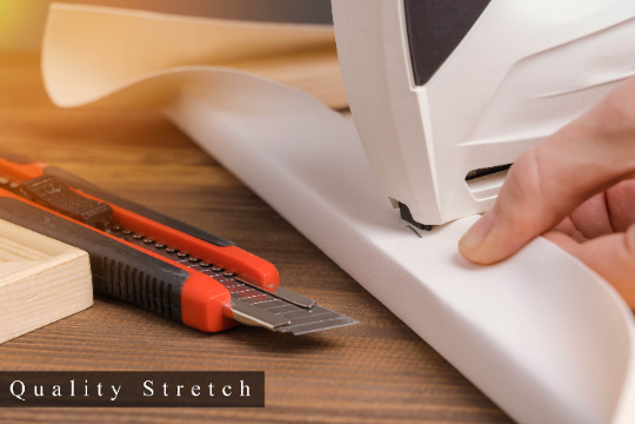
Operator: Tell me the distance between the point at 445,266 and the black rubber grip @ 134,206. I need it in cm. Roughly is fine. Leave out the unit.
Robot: 11
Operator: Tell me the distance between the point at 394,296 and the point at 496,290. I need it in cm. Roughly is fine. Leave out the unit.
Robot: 4
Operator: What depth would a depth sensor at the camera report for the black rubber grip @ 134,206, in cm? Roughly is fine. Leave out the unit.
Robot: 33
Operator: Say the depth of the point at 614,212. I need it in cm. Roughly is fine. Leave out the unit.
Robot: 31
